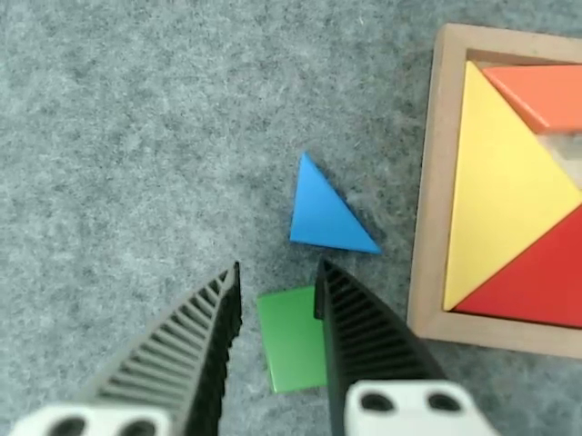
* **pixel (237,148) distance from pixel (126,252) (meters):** 0.060
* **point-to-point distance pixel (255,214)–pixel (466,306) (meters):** 0.086
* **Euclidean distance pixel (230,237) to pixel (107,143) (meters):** 0.063
